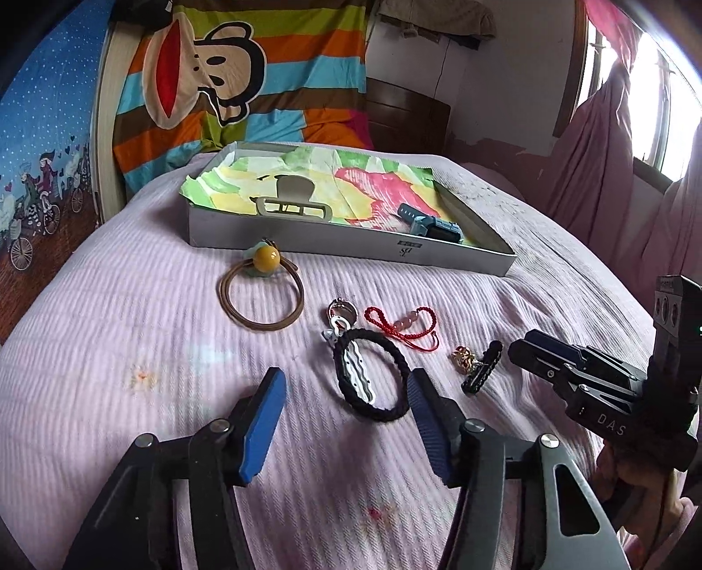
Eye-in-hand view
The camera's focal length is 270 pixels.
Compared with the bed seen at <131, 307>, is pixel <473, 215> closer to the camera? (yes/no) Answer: No.
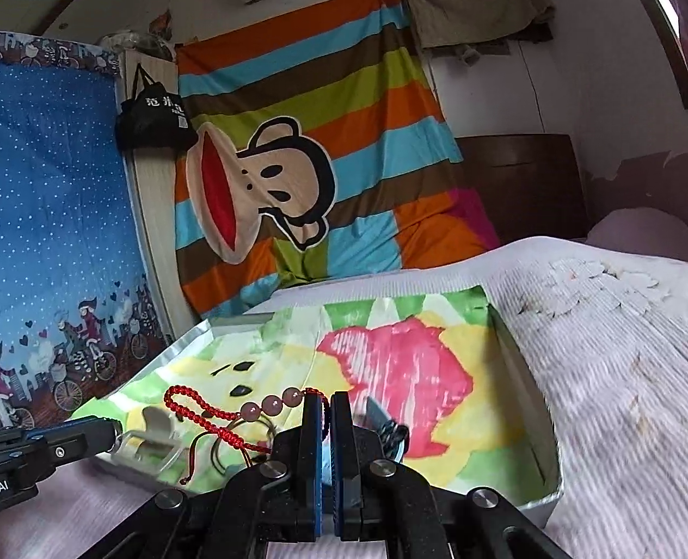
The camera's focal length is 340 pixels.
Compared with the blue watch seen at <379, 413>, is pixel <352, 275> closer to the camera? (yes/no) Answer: No.
